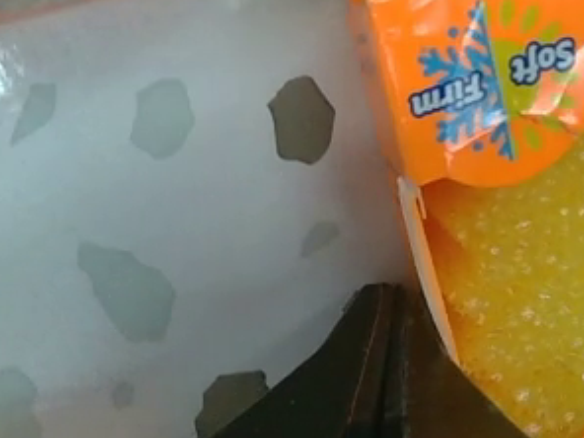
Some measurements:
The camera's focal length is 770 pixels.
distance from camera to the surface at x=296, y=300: 15.1 cm
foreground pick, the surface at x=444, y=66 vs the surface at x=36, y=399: The surface at x=444, y=66
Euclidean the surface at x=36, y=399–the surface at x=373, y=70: 8.8 cm
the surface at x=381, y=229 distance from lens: 14.9 cm
